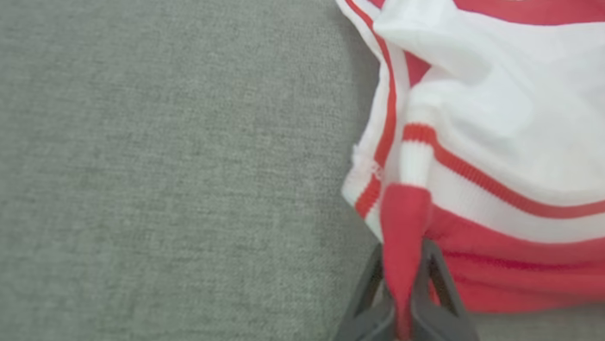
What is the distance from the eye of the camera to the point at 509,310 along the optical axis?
0.12m

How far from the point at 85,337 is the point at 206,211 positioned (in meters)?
0.04

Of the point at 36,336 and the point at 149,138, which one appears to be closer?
the point at 36,336

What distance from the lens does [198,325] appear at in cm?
11.1

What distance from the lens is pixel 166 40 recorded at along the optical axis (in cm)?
19.0

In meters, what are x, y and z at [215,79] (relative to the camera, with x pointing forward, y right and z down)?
(0.175, -0.031, -0.033)

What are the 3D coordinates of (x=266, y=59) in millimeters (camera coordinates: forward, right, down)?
(188, -13, -44)

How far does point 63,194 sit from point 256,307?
6.5 cm

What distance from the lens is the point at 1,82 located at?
6.47 inches

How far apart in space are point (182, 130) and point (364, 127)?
0.06m

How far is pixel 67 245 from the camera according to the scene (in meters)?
0.12

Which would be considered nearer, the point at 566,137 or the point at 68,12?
the point at 566,137

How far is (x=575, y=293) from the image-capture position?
11.8cm

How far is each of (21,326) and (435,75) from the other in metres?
0.15

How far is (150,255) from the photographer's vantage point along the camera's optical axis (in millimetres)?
123

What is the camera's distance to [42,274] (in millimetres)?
118

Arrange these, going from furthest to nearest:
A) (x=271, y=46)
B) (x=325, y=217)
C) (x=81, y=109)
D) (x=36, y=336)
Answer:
(x=271, y=46)
(x=81, y=109)
(x=325, y=217)
(x=36, y=336)

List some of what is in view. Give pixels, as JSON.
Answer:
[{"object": "red fabric", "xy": [405, 240]}]
